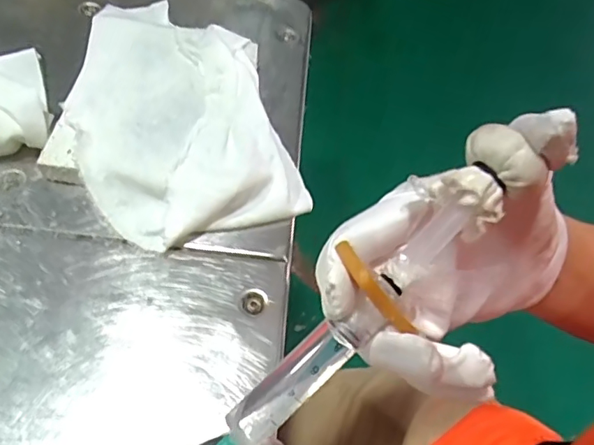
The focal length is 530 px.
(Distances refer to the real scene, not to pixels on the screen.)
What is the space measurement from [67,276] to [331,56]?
1.139 metres

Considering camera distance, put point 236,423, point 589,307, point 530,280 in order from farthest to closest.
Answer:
point 589,307
point 530,280
point 236,423

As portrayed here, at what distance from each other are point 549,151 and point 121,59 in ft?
1.121

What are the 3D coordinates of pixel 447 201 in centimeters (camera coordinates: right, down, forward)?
(5.8, -0.8, 20.4)

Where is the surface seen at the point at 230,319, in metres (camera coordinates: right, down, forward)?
(-0.041, 0.060, 0.331)

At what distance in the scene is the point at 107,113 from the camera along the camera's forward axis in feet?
1.267

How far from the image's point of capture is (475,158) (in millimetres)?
204

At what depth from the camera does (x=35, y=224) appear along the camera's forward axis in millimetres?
352

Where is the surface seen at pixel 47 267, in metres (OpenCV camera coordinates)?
(-0.158, 0.029, 0.337)

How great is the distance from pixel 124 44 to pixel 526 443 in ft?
1.486

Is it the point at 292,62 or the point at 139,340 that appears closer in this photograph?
the point at 139,340

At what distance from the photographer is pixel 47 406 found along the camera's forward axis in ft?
0.960

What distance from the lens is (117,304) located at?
0.328 meters

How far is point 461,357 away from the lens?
201 mm

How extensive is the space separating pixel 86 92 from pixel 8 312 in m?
0.168

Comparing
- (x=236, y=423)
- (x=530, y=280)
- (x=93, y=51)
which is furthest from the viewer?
(x=93, y=51)

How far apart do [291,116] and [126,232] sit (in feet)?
0.537

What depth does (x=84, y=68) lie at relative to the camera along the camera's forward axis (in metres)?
0.403

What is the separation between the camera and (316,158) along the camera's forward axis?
1.572 meters

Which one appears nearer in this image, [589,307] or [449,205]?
[449,205]

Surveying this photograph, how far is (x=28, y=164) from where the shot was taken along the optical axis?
0.375 metres

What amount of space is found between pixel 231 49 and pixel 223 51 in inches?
0.46

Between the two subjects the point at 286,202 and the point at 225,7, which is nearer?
the point at 286,202
